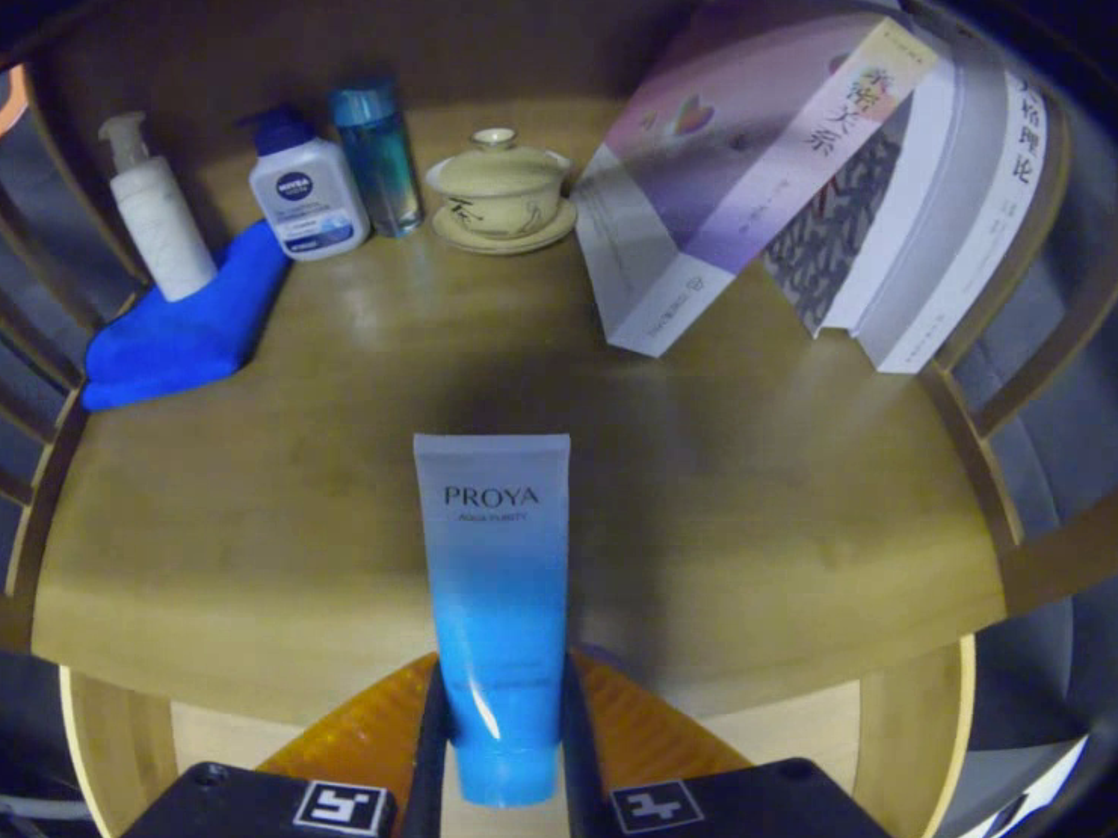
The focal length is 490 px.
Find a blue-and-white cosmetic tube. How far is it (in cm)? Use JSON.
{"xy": [494, 597], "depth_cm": 10.7}
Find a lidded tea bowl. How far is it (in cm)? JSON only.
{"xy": [500, 189], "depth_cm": 21.0}
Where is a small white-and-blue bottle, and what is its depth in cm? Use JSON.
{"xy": [305, 197], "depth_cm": 23.0}
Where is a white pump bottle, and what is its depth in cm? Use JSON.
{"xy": [157, 212], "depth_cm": 20.5}
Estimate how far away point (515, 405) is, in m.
0.21
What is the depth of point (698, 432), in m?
0.20
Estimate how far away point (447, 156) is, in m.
0.25
